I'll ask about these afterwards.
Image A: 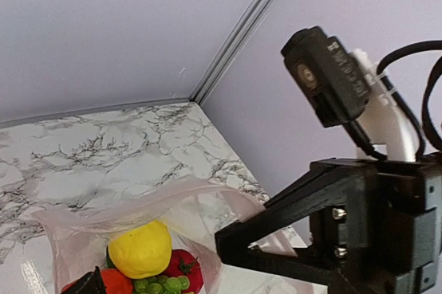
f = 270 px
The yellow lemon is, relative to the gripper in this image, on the left.
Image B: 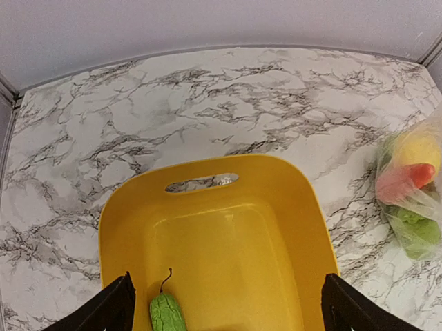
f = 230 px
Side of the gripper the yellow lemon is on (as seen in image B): right
